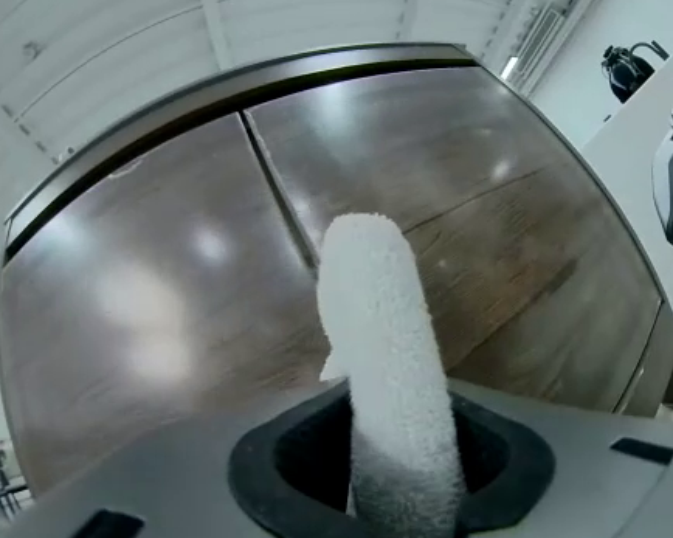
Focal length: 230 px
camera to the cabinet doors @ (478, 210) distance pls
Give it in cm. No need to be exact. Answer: 18 centimeters
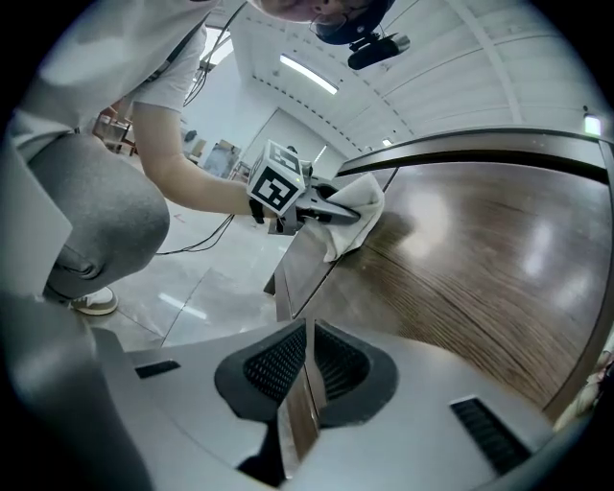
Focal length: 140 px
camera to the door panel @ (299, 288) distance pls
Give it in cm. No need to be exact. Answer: 43 centimeters
